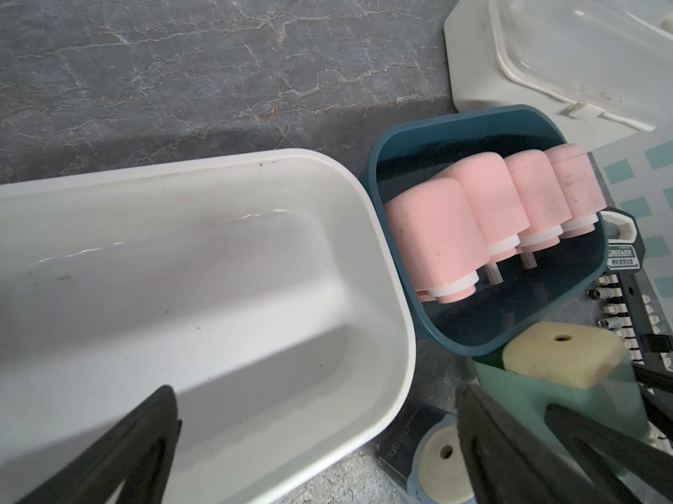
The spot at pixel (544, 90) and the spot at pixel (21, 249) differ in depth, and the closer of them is the spot at pixel (21, 249).
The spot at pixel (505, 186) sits 22.5cm from the camera.
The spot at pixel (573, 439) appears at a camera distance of 17.5cm.
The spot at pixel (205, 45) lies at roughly 23.4cm from the camera.
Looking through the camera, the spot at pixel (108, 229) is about 15.2cm away.
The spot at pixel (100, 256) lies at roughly 16.9cm from the camera.
